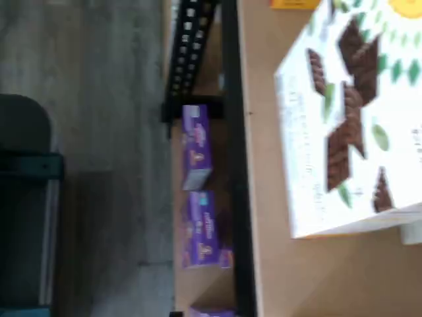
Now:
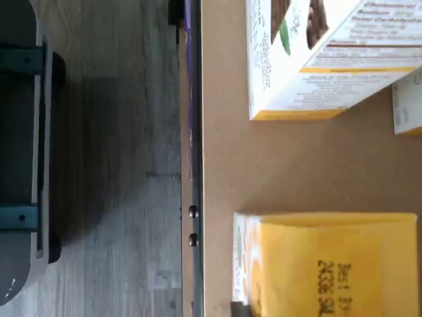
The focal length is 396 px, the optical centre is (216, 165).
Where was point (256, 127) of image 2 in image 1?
[297, 244]
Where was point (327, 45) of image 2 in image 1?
[389, 213]
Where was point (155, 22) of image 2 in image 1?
[147, 120]
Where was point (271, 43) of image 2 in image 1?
[327, 192]
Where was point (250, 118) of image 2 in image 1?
[292, 237]
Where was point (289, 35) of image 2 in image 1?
[351, 197]
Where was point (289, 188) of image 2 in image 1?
[330, 296]
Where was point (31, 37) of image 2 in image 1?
[45, 143]
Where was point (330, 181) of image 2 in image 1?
[361, 288]
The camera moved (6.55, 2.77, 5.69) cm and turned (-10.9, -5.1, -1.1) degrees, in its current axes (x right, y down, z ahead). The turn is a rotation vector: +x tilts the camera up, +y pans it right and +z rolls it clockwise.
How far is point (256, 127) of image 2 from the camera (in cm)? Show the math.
Match in image 1: (297, 244)
Lens distortion: small
With the camera's turn undone = (297, 244) rotated by (10.9, 5.1, 1.1) degrees = (332, 170)
Parallax in x = 332 - 256 = 76 px
Pixels from centre = 332 - 216 = 116 px
Depth = (focal length · move right - pixels from centre · move ahead) / parallax = (396 · 6.55 - 116 · 5.69) / 76 = (2593.8 - 660.04) / 76 = 1933.76 / 76 = 25.4 cm
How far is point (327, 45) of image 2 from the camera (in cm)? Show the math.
Match in image 1: (389, 213)
Lens distortion: small
With the camera's turn undone = (389, 213) rotated by (10.9, 5.1, 1.1) degrees = (431, 142)
Parallax in x = 431 - 327 = 104 px
Pixels from centre = 431 - 216 = 215 px
Depth = (focal length · move right - pixels from centre · move ahead) / parallax = (396 · 6.55 - 215 · 5.69) / 104 = (2593.8 - 1223.35) / 104 = 1370.45 / 104 = 13.2 cm
